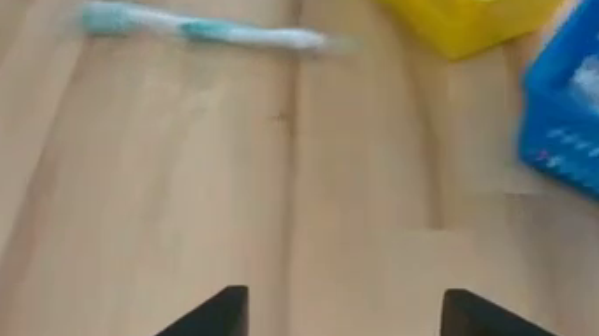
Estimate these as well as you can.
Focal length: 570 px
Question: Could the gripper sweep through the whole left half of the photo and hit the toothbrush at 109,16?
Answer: yes

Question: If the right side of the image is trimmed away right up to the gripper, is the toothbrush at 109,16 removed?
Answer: no

